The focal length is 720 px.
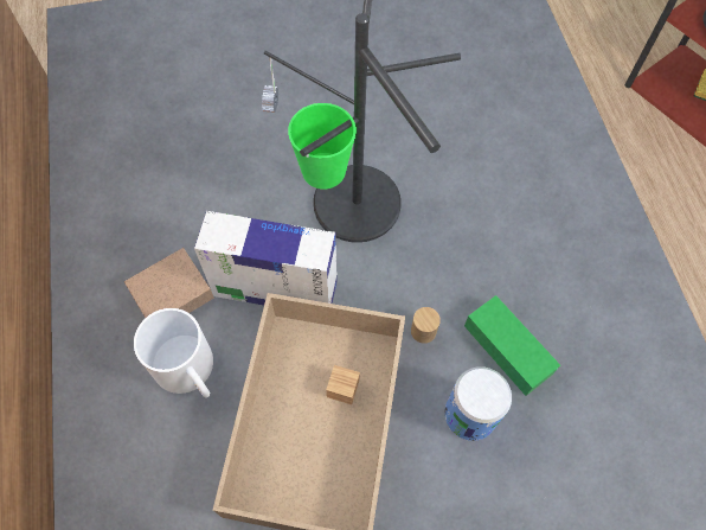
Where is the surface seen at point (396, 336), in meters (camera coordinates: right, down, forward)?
(0.064, 0.106, 1.077)

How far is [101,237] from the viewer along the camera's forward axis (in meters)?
1.153

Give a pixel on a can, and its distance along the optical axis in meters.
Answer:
(477,403), 0.930 meters

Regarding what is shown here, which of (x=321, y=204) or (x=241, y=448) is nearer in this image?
(x=241, y=448)

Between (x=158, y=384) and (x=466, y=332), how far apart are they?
46.3 centimetres

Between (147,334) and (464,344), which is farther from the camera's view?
(464,344)

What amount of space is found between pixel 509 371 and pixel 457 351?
3.17 inches

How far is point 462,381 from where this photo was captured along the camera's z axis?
37.10 inches

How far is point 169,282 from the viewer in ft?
3.541

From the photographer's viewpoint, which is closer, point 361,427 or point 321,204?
point 361,427

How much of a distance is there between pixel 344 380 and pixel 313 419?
0.242 ft

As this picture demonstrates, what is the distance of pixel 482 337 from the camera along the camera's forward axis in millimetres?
1056

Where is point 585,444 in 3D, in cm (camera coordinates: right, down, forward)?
(32.4, 24.9, 101.9)

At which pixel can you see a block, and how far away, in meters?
(511, 345), 1.036 meters

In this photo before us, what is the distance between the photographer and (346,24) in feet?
4.456

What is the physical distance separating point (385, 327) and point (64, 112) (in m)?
0.704

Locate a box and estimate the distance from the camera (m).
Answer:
[169,285], 1.078 m

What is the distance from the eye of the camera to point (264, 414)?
102.8 centimetres

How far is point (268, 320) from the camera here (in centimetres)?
104.0

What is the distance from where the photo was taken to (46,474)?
1154 mm
